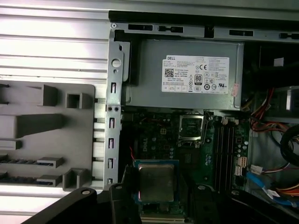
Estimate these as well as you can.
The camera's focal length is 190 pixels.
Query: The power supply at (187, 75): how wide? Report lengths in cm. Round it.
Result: Best guess: 8 centimeters.
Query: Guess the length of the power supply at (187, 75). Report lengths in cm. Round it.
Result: That's around 12 centimeters.
